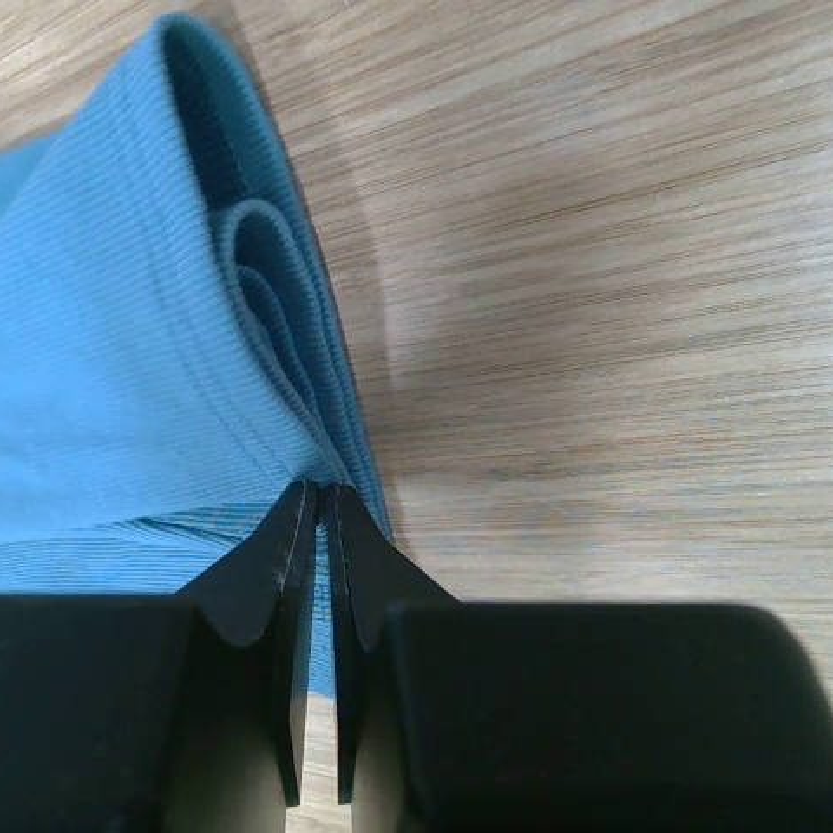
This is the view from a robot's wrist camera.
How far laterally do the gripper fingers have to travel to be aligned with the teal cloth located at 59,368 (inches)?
2.4 left
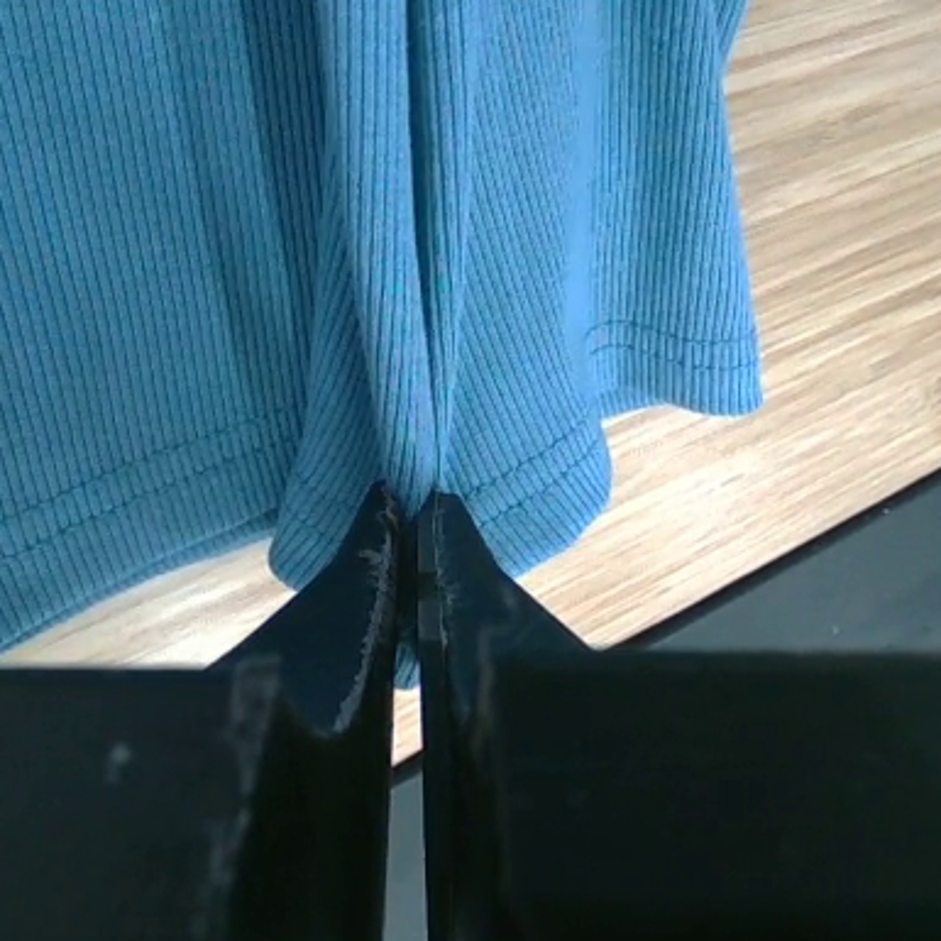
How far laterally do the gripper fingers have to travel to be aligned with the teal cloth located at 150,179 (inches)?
1.5 left
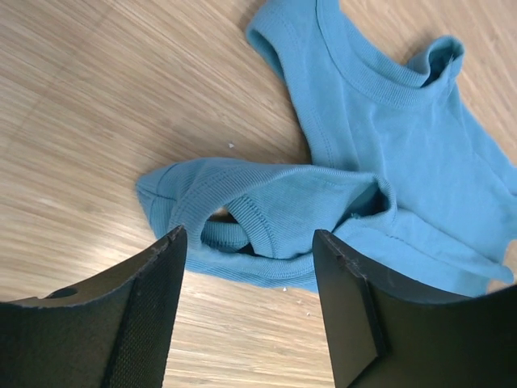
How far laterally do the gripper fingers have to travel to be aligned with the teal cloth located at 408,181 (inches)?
6.2 right
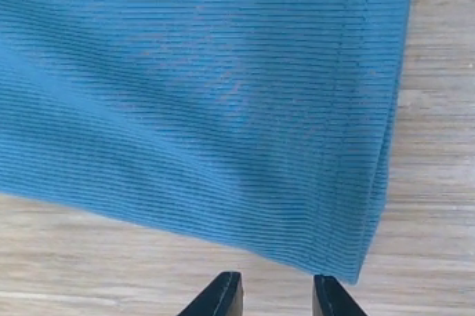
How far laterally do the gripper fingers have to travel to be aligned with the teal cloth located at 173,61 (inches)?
1.2 left
